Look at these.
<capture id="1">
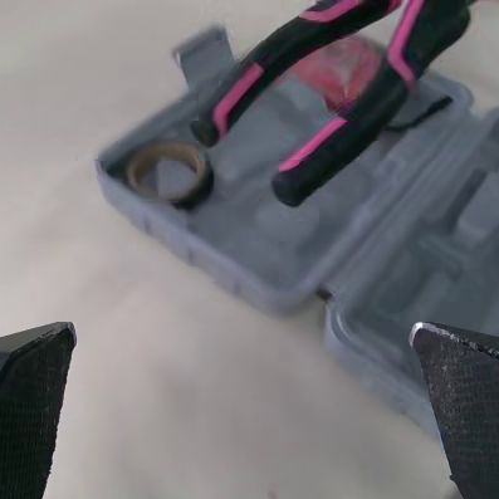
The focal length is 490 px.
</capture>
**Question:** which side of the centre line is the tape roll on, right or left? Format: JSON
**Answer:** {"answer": "left"}

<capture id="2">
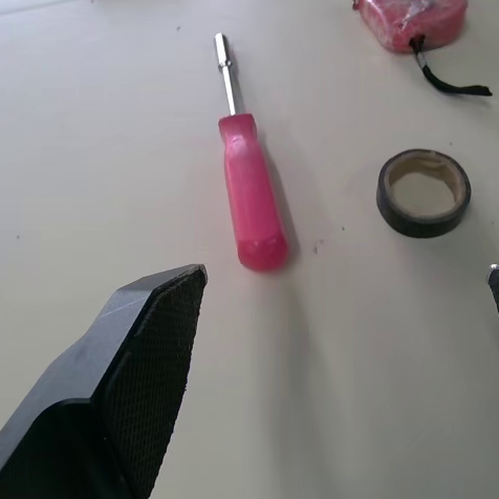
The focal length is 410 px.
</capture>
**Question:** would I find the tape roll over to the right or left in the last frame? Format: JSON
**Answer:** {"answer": "right"}

